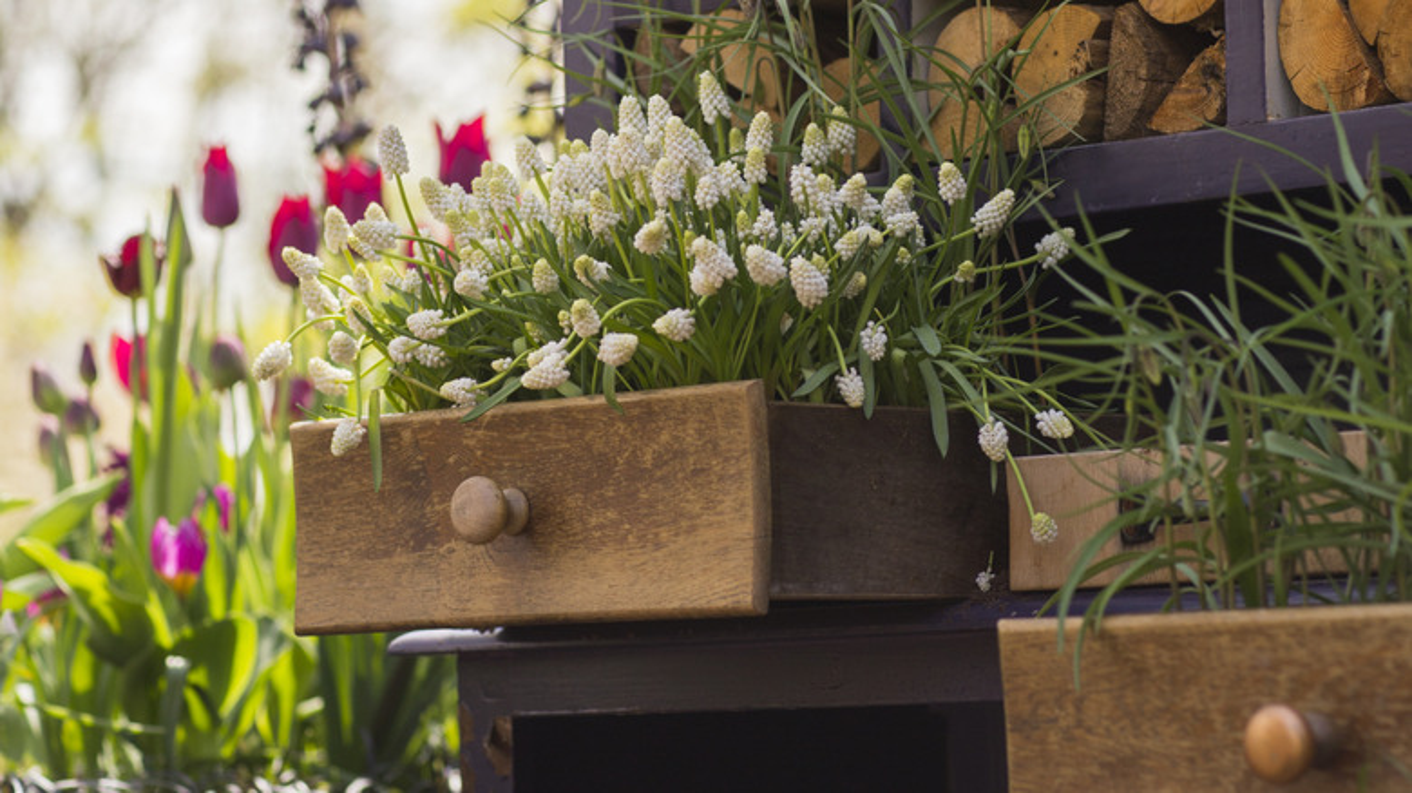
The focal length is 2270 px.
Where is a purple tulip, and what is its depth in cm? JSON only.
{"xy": [292, 234], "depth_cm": 172.4}
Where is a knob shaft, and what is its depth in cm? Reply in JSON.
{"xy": [1287, 743], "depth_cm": 83.4}
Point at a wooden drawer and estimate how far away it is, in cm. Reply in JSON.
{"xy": [639, 513], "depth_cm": 101.8}
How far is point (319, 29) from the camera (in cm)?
189.9
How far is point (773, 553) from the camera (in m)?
1.003
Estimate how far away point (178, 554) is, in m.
1.639
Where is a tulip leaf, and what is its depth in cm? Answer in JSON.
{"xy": [96, 605], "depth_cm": 158.5}
